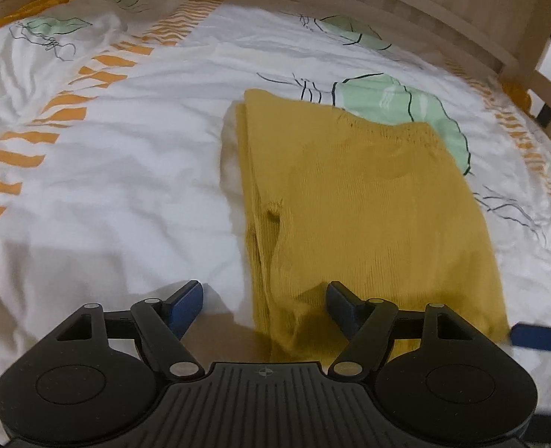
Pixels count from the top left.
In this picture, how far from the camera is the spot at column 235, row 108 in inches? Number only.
9.4
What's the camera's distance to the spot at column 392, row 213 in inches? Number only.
7.2
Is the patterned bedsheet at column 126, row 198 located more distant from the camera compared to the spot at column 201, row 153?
No.
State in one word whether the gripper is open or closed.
Open
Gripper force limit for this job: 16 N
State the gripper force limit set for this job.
16 N
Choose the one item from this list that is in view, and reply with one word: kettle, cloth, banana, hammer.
Cloth
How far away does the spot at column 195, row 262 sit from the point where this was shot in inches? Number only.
5.7
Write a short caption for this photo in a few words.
Mustard-yellow cloth on a patterned white sheet
